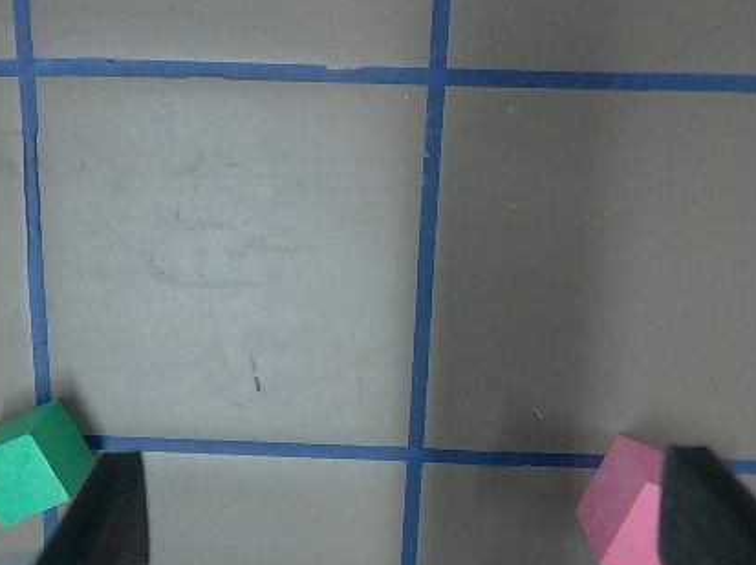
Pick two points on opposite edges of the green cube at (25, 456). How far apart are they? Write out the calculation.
Real span ≈ 6.0 cm
Edges: (6, 422), (53, 505)
Apparent span = √((53 - 6)² + (505 - 422)²) = 95 px
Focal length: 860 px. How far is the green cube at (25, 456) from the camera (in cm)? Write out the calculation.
Distance from the camera = focal length × real span / apparent span = 860 × 6.0 / 95 = 54.3 cm
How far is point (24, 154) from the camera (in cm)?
51.3
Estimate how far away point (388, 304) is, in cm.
52.4
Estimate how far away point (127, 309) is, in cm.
53.3
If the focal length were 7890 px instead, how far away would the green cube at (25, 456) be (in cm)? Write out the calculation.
Distance from the camera = focal length × real span / apparent span = 7890 × 6.0 / 95 = 498.3 cm
